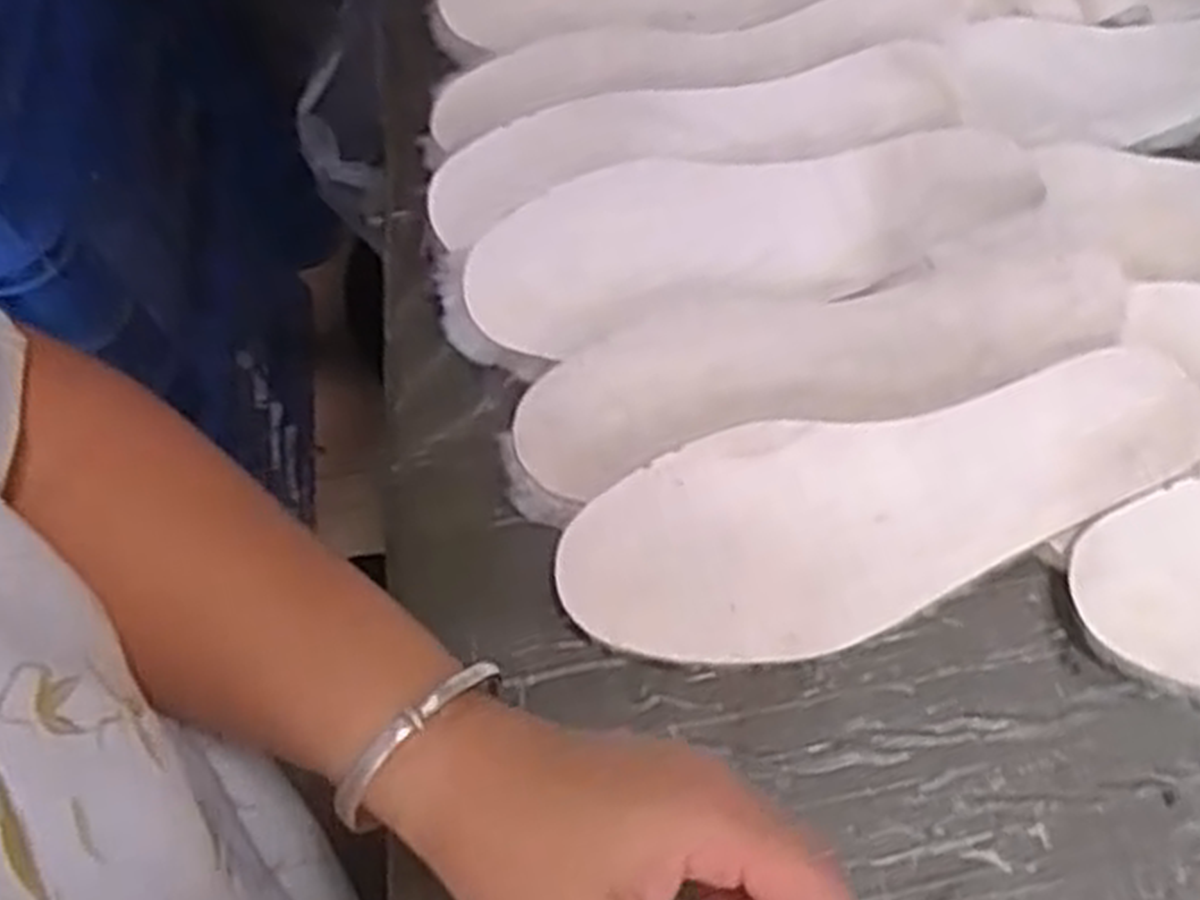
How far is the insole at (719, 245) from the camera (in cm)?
52.1
